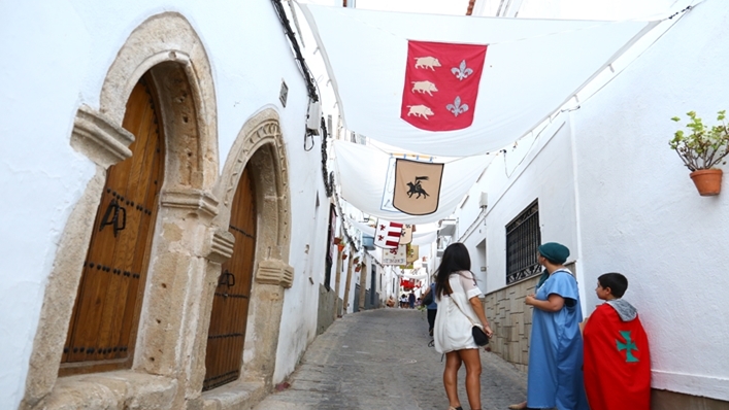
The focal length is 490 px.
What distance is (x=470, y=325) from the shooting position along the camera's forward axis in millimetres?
3564

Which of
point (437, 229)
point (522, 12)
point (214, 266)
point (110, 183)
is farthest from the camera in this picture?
point (437, 229)

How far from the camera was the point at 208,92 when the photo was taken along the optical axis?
9.04 feet

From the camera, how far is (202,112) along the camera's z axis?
272 centimetres

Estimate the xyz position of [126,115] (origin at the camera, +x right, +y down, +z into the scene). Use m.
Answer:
(-1.15, -0.43, 2.42)

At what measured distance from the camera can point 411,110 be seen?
4587mm

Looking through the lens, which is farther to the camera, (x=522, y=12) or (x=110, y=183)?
(x=522, y=12)

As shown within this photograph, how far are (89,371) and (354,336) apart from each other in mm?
6837

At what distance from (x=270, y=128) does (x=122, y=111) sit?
6.32 ft

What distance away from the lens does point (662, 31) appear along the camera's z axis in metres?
3.51

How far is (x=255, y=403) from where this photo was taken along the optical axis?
388cm

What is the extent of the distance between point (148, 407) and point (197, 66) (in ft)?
5.67

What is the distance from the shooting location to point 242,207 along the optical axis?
4031 millimetres

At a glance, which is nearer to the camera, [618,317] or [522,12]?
[618,317]

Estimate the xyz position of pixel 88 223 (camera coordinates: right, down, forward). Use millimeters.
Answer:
(-1037, 68, 1876)

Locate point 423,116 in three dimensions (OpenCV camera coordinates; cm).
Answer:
(55, -82, 460)

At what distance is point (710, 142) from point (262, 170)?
3.17m

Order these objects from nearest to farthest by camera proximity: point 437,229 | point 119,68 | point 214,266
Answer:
1. point 119,68
2. point 214,266
3. point 437,229

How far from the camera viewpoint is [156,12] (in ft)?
7.17

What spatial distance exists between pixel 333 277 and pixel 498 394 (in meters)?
6.71

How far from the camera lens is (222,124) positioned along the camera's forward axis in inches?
118

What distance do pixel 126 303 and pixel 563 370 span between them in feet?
10.0

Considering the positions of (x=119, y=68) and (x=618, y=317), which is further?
(x=618, y=317)
